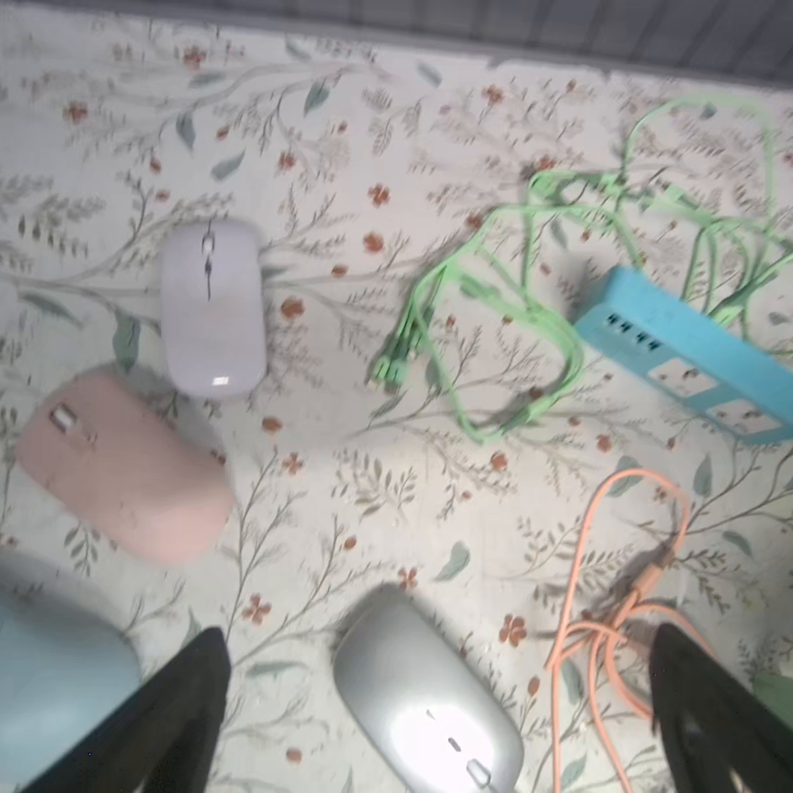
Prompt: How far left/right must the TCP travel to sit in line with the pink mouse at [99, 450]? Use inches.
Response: From here, 6 in to the left.

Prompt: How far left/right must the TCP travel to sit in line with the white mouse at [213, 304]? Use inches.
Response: From here, 5 in to the left.

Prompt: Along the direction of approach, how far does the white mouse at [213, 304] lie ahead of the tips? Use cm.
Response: Approx. 19 cm.

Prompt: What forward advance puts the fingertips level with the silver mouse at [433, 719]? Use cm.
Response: Looks like 7 cm.

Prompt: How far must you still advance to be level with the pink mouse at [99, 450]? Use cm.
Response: That'd be 12 cm.

